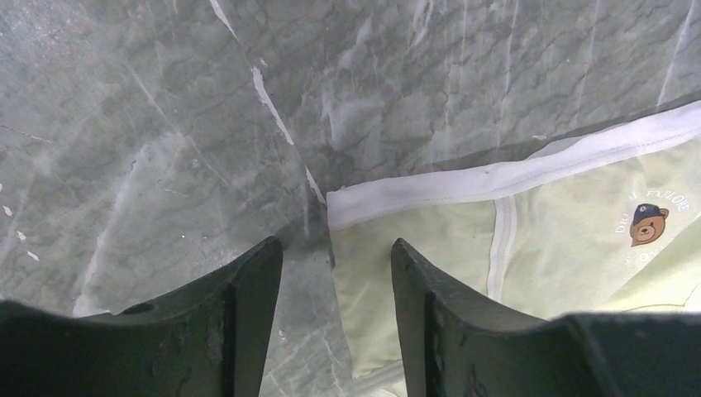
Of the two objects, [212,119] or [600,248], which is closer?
[212,119]

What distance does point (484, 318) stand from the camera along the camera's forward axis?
67 mm

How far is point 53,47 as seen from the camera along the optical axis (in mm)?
113

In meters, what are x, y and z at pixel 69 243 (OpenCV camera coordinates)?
(-0.110, 0.017, 0.139)

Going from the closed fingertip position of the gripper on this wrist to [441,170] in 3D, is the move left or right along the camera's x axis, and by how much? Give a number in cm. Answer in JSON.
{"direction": "right", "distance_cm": 4.5}

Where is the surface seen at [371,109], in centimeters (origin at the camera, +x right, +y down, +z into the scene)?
(0.8, -3.5, 13.6)

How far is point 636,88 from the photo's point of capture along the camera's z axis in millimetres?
149

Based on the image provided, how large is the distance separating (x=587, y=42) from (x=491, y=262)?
97mm

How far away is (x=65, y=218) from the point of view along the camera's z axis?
13.5cm

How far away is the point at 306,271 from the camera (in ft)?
0.524

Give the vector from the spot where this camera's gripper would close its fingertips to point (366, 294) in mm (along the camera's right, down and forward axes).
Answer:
(14, 25, 13)

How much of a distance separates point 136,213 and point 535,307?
183mm

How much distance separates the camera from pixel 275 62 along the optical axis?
125 mm

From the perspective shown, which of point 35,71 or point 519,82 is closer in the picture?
point 35,71

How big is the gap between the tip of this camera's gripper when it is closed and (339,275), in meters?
0.018

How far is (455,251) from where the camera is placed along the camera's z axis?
16.0cm

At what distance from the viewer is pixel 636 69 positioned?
0.146 m

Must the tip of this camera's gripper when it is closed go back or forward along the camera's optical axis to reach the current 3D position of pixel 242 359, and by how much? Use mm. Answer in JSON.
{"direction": "back", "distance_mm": 54}

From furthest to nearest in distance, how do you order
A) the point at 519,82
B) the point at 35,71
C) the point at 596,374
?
1. the point at 519,82
2. the point at 35,71
3. the point at 596,374

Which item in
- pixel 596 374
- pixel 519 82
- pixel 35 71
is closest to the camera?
pixel 596 374

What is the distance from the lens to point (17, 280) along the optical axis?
14.1 cm

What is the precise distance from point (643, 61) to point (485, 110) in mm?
69

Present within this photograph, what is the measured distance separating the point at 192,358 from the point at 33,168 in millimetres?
112

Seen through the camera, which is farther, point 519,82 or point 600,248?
point 600,248

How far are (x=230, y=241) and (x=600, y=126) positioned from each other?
0.167 meters

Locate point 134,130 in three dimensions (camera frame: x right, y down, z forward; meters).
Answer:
(-0.077, -0.025, 0.126)

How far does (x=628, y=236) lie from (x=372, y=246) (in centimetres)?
12.0
